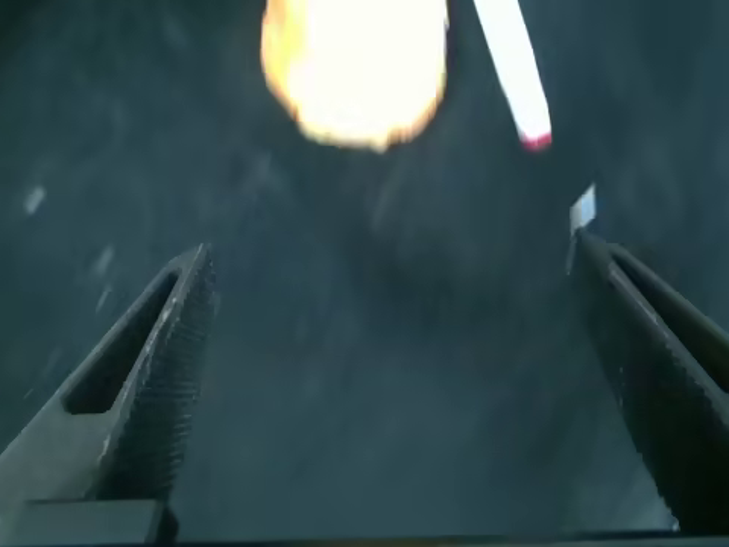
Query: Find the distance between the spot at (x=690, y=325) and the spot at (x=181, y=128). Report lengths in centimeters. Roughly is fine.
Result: 20cm
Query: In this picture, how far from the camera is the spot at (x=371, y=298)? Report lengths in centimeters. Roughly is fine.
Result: 24cm
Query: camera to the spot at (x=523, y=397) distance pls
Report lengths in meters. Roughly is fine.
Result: 0.27m
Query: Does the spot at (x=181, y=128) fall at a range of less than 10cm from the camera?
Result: No
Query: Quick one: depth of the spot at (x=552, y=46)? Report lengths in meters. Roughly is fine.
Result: 0.24m
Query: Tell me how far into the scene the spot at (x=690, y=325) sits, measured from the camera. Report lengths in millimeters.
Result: 87mm
